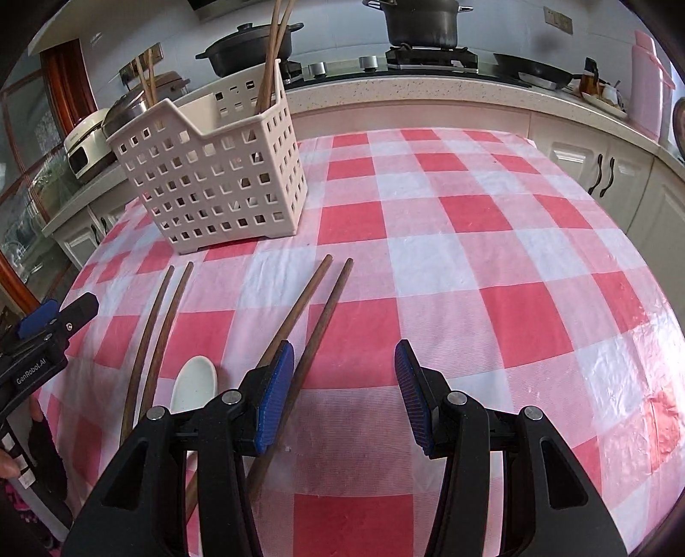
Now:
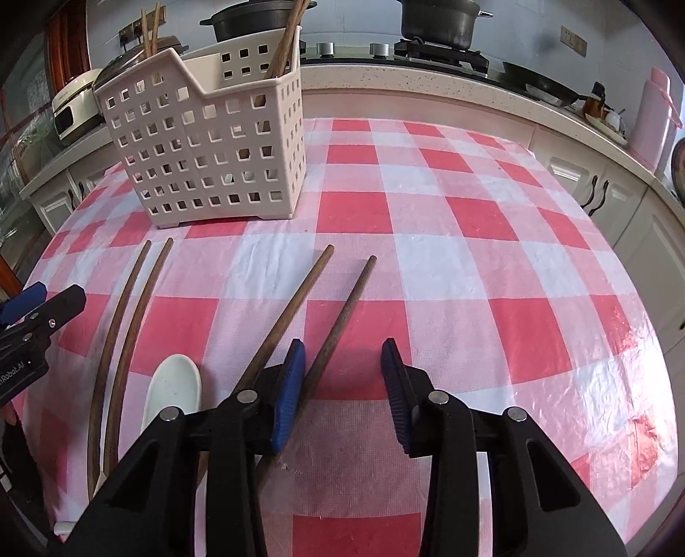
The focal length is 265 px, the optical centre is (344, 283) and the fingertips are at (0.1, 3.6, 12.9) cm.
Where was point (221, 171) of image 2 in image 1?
[228, 200]
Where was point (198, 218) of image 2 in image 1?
[214, 242]
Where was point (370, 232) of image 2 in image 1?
[366, 239]
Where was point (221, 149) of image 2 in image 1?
[225, 181]
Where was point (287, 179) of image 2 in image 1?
[285, 201]
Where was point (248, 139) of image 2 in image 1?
[246, 170]
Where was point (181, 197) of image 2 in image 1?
[196, 225]
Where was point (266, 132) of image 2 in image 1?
[260, 162]
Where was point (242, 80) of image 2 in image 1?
[234, 116]
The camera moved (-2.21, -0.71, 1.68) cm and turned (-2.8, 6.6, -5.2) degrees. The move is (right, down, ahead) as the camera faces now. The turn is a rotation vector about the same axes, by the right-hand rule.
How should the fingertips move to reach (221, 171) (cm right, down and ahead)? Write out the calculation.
Same point in image 1: (228, 200)
Lens distortion: too large to triangulate
Depth: about 16.2 cm
Right of the camera: about -8.7 cm
Down from the camera: about -8.0 cm
From the fingertips = (right, down, depth) - fingertips = (-8.7, -8.0, 16.2) - (0.1, 3.6, 12.9) = (-8.8, -11.6, 3.3) cm
Between the fingers? no
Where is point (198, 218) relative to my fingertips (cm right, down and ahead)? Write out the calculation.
Same point in image 1: (214, 242)
Lens distortion: too large to triangulate
Depth: about 19.6 cm
Right of the camera: about -12.4 cm
Down from the camera: about -5.5 cm
From the fingertips = (right, down, depth) - fingertips = (-12.4, -5.5, 19.6) - (0.1, 3.6, 12.9) = (-12.5, -9.1, 6.7) cm
Between the fingers? no
